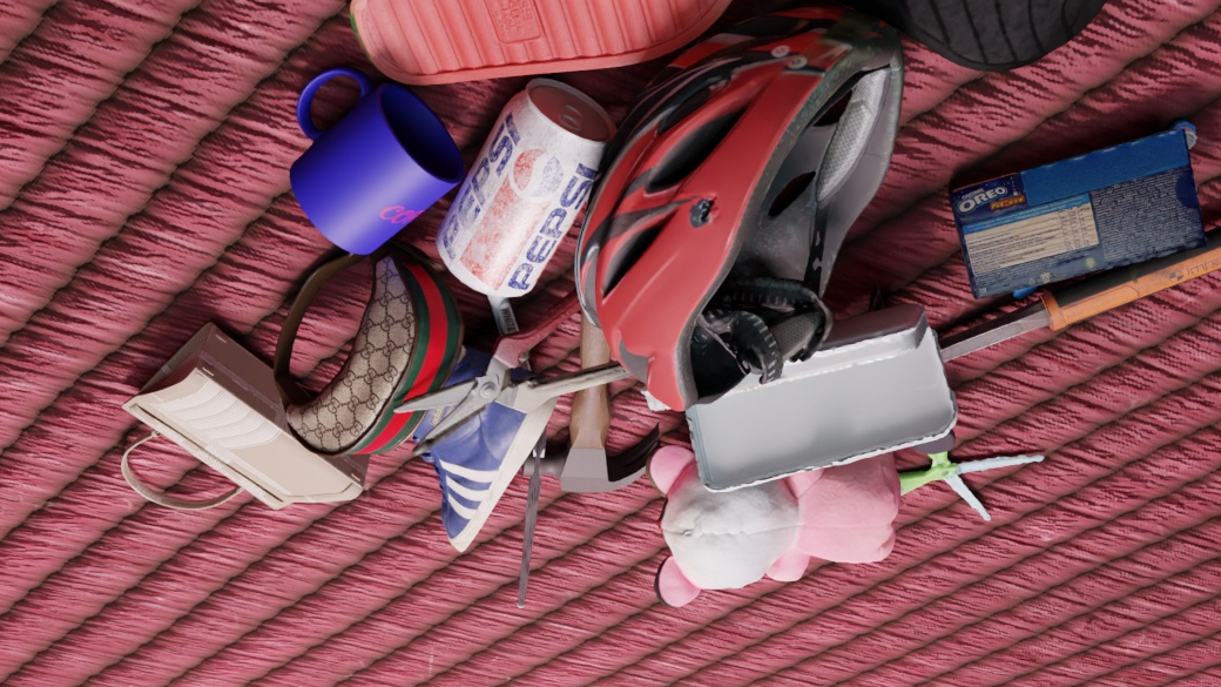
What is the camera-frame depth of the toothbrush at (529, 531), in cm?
82.0
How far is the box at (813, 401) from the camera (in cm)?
80.8
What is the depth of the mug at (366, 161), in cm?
71.2
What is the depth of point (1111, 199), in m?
0.78
